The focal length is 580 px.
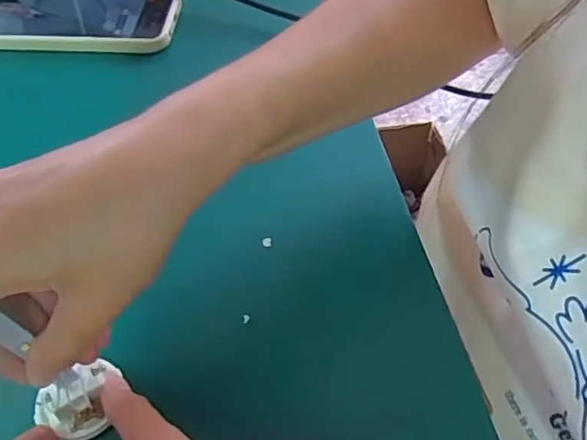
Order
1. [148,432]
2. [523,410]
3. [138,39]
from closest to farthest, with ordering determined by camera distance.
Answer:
[148,432], [523,410], [138,39]

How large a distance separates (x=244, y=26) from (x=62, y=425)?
32.5cm

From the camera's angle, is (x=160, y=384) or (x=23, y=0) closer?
(x=160, y=384)

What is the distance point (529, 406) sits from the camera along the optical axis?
11.59 inches

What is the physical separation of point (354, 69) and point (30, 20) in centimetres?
32.4

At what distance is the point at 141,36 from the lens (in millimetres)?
432

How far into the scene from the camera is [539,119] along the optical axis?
244 mm

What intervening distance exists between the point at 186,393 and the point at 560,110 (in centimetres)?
20.7

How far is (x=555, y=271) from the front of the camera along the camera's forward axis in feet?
0.813

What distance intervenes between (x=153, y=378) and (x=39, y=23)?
0.309m

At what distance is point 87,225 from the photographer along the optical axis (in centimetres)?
18.9

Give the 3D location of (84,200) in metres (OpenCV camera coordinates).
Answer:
(-0.068, -0.006, 0.189)

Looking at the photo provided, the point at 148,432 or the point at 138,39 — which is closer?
the point at 148,432

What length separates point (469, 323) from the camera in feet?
1.058

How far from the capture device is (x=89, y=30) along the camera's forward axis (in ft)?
1.441

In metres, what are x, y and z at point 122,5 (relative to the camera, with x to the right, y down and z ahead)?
(-0.137, -0.172, 0.462)

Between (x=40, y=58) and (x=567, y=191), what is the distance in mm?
380

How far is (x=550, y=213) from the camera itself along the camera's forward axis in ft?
0.810

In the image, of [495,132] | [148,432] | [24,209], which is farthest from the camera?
[495,132]

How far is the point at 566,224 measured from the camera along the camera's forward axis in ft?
0.795

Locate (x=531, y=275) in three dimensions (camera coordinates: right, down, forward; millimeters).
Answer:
(105, 24, 256)

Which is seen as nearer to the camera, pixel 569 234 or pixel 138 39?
pixel 569 234

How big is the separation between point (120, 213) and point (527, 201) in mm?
171
